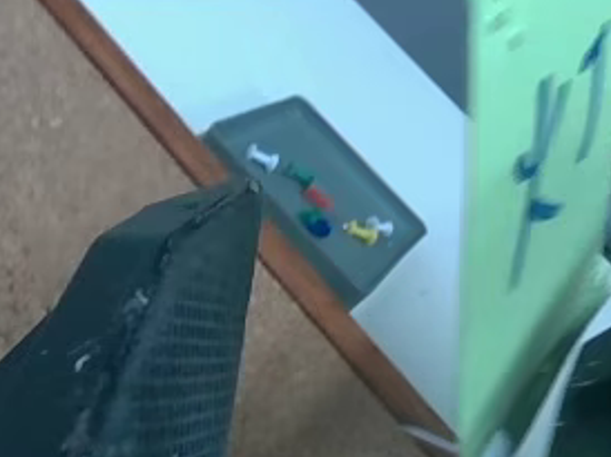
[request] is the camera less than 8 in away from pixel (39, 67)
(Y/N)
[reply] N
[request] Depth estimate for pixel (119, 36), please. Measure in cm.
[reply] 37.7 cm
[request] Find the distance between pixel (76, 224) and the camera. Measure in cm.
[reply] 26.0 cm
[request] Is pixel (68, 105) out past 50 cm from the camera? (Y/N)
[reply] N
